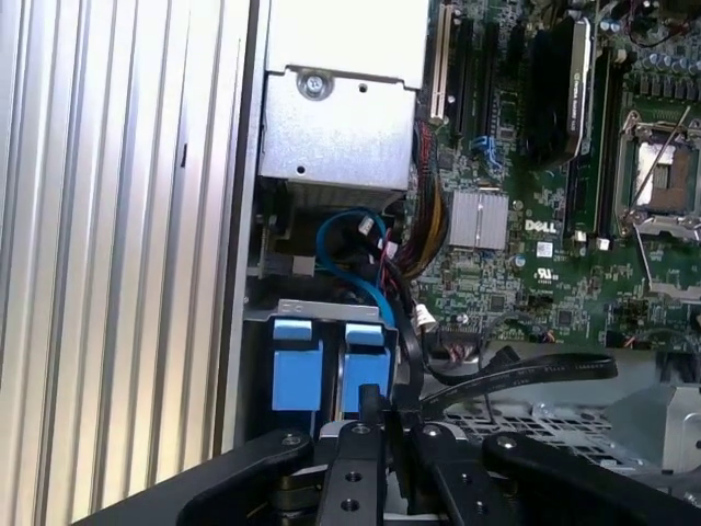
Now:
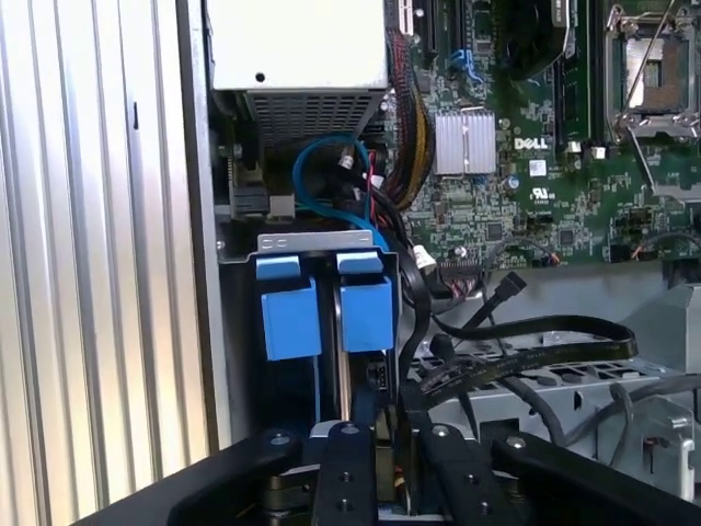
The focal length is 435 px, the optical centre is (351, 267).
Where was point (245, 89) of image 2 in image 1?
[287, 178]
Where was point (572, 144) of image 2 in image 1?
[578, 233]
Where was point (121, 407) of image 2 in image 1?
[127, 419]
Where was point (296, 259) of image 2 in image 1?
[309, 324]
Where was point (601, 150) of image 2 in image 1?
[605, 242]
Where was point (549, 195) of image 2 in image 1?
[552, 276]
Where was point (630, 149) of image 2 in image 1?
[634, 243]
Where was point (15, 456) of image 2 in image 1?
[25, 451]
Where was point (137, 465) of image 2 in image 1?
[133, 476]
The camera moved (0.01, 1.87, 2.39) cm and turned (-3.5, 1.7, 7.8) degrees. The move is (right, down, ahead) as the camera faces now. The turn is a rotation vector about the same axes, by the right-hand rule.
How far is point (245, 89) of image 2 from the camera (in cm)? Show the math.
In image 1: (287, 178)
Lens distortion: small
With the camera's turn undone = (287, 178) rotated by (3.5, -1.7, -7.8) degrees = (259, 160)
Shift in y = 160 - 89 = 71 px
Pixels from centre = 160 - 267 = -107 px
Depth = (focal length · move down - pixels from centre · move ahead) / shift = (435 · 1.87 - (-107) · 2.39) / 71 = (813.45 - (-255.73)) / 71 = 1069.18 / 71 = 15.1 cm
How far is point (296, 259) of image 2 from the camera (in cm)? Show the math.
In image 1: (309, 324)
Lens distortion: small
With the camera's turn undone = (309, 324) rotated by (3.5, -1.7, -7.8) degrees = (303, 303)
Shift in y = 303 - 259 = 44 px
Pixels from centre = 303 - 267 = 36 px
Depth = (focal length · move down - pixels from centre · move ahead) / shift = (435 · 1.87 - 36 · 2.39) / 44 = (813.45 - 86.04) / 44 = 727.41 / 44 = 16.5 cm
